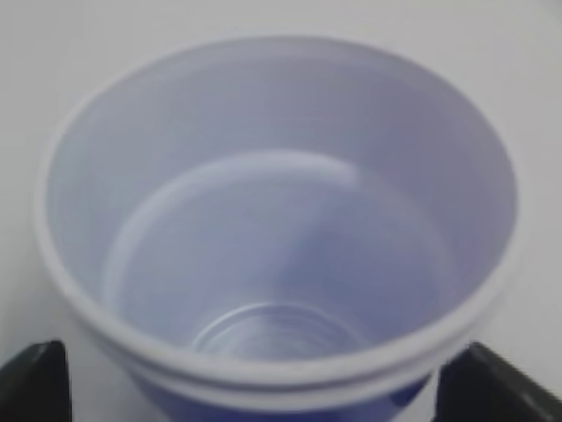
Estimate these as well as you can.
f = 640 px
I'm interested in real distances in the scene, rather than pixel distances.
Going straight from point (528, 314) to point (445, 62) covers 4.6in.
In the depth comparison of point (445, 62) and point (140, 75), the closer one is point (140, 75).
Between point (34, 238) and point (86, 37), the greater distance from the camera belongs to point (86, 37).
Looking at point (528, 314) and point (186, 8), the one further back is point (186, 8).
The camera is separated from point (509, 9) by 11.2in.
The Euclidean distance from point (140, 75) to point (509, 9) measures 8.5in.
